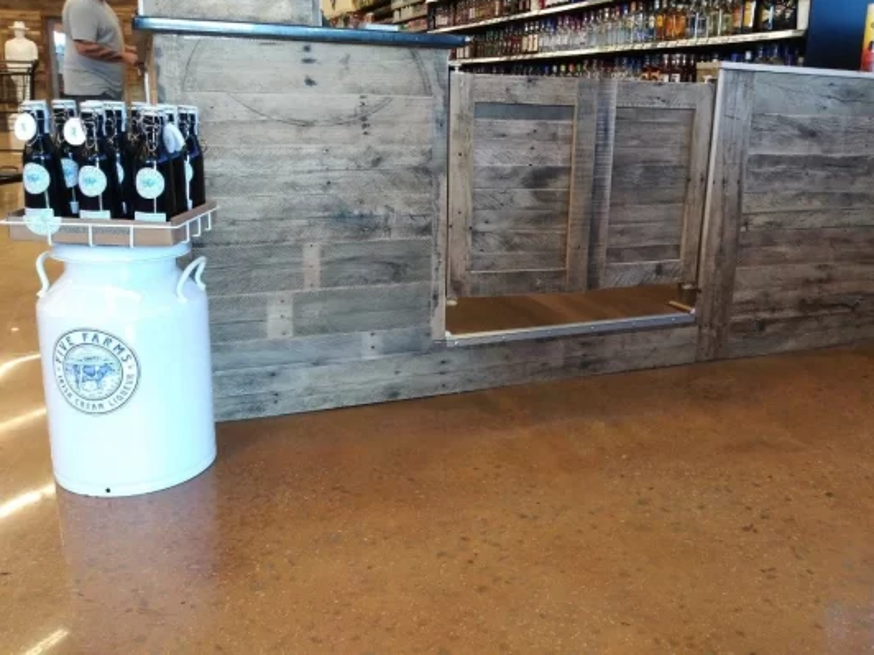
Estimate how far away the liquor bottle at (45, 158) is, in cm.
205.1
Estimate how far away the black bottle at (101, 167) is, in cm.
205.9
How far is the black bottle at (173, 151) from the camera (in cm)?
215.0
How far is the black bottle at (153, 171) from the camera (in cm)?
207.6
